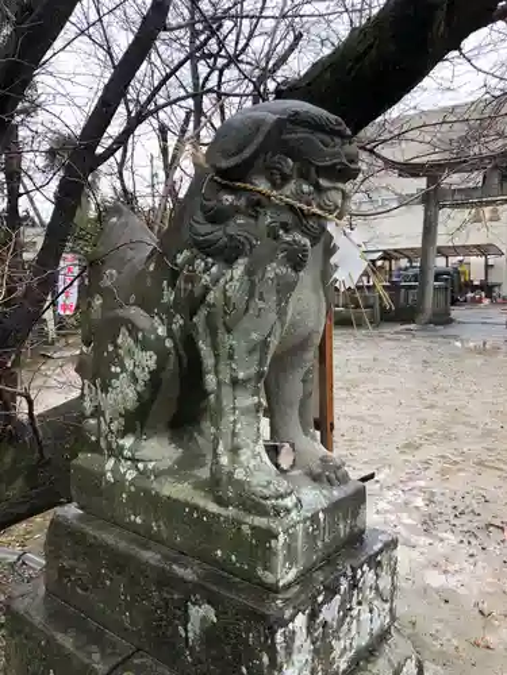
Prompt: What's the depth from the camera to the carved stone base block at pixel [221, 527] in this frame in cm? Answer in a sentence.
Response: The photo places the carved stone base block at pixel [221, 527] at a depth of 178 centimetres.

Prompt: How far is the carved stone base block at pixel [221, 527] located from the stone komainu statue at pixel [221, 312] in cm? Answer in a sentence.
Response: Measured point to point, the carved stone base block at pixel [221, 527] and the stone komainu statue at pixel [221, 312] are 44 centimetres apart.

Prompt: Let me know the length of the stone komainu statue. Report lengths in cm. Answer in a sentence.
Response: The length of the stone komainu statue is about 83 centimetres.

